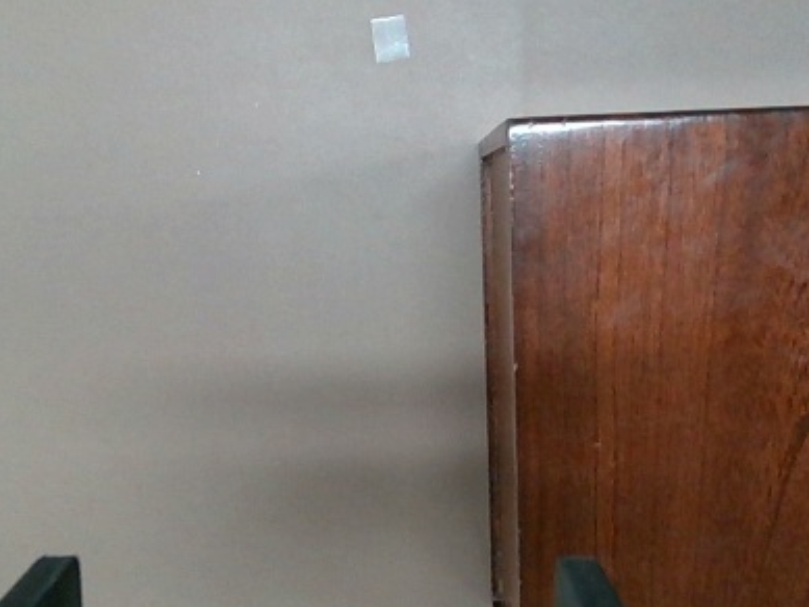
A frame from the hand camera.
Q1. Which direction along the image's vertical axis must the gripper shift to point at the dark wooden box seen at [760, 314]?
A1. It has to go up to point at the dark wooden box seen at [760, 314].

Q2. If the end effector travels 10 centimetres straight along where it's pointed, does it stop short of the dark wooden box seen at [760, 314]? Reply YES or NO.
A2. YES

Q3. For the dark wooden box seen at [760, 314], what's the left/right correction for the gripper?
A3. 19 centimetres to the right.

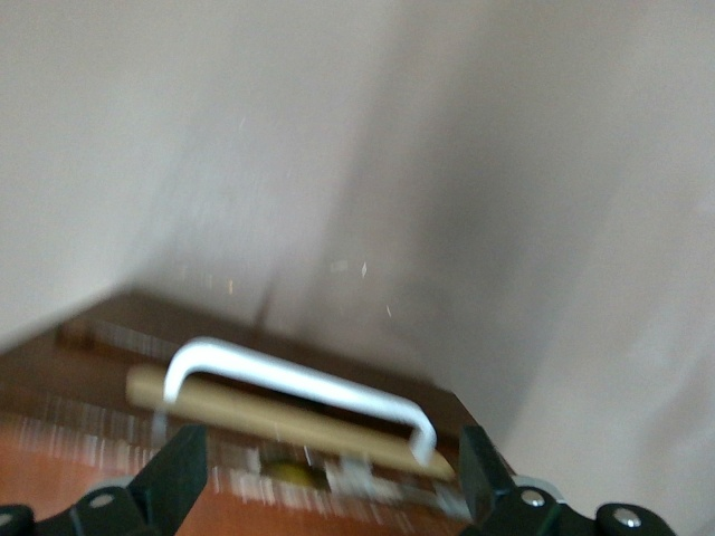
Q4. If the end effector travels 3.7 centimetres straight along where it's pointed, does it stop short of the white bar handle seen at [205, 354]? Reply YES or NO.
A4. YES

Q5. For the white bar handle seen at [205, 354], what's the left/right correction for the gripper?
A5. 8 centimetres to the left.

